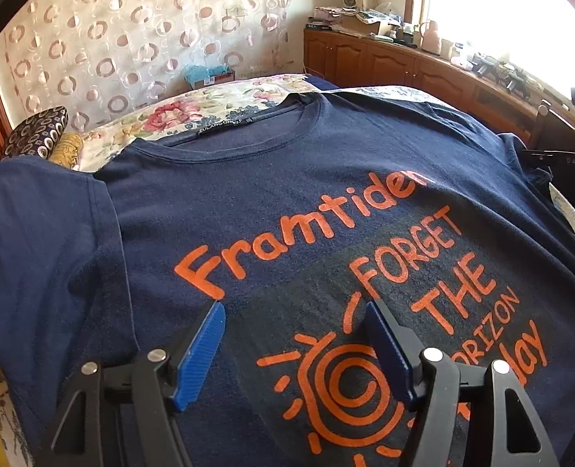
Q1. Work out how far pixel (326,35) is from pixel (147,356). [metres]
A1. Straight line: 2.110 meters.

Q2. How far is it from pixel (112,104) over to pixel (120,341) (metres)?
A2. 1.971 meters or so.

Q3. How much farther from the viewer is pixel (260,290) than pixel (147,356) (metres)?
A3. Around 0.064 meters deeper.

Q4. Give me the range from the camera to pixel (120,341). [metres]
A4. Close to 0.099 meters.

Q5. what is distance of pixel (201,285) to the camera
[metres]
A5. 0.131 meters or so.

